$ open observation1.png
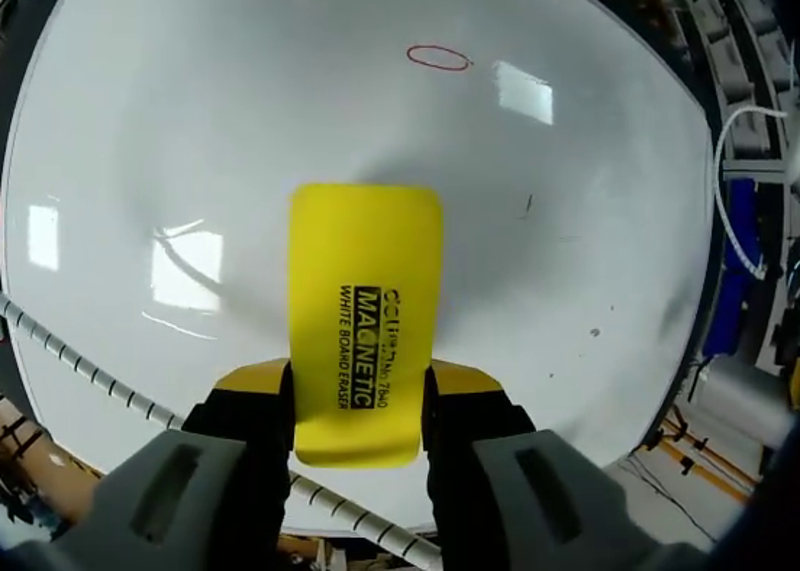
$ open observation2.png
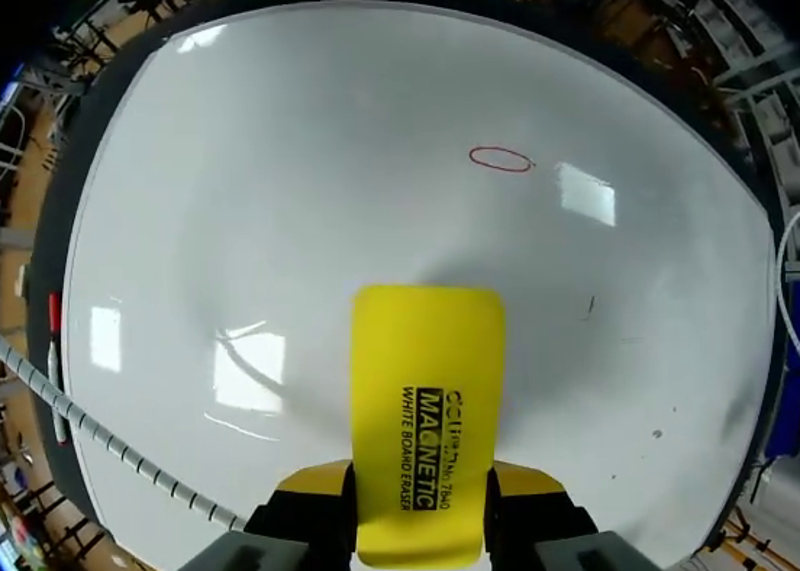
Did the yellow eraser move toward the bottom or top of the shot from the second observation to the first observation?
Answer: Top
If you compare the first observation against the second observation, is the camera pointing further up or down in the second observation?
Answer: Up
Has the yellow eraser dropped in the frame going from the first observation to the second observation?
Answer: Yes
